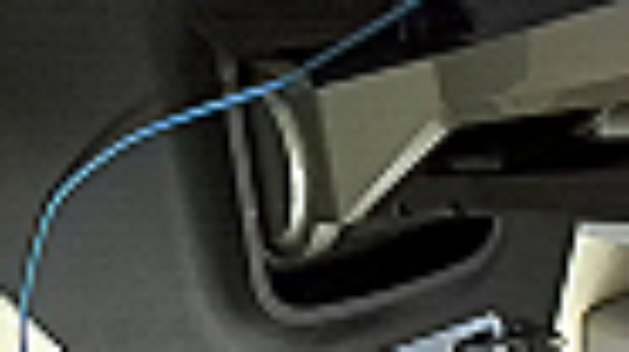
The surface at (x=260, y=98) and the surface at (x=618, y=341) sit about 99.0 centimetres from each other.
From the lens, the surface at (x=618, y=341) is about 112.6 centimetres away.
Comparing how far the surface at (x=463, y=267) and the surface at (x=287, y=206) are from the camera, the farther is the surface at (x=463, y=267).
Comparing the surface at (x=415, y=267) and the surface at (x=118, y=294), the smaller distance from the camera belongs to the surface at (x=118, y=294).
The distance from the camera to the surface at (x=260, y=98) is 37.1 centimetres.
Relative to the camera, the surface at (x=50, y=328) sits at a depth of 36.2 centimetres.
